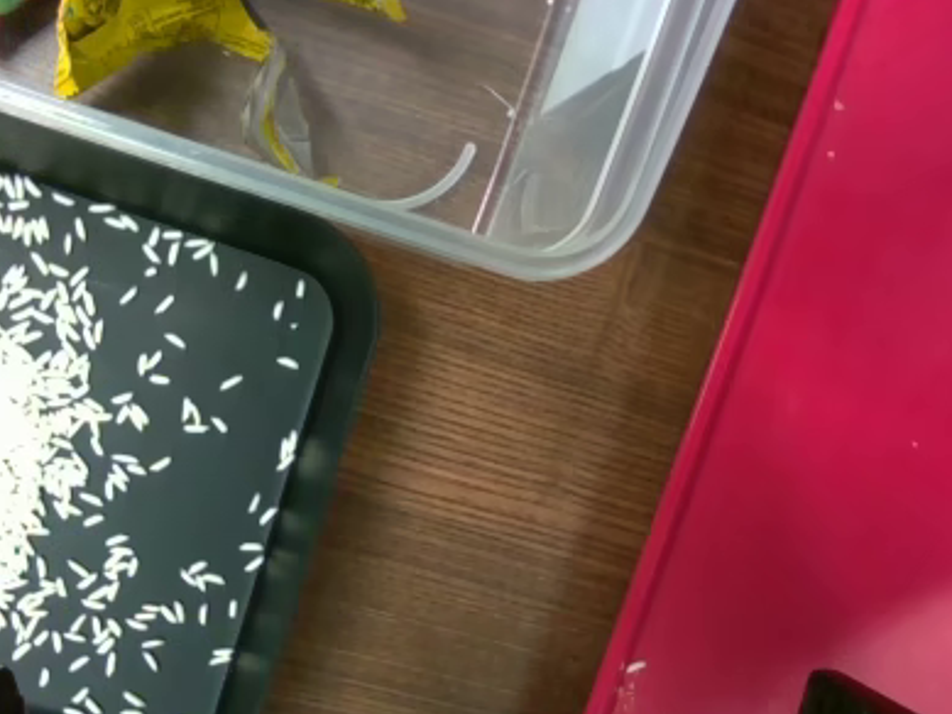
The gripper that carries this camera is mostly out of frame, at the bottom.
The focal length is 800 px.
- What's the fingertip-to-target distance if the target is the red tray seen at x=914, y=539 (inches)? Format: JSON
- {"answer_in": 9.3}
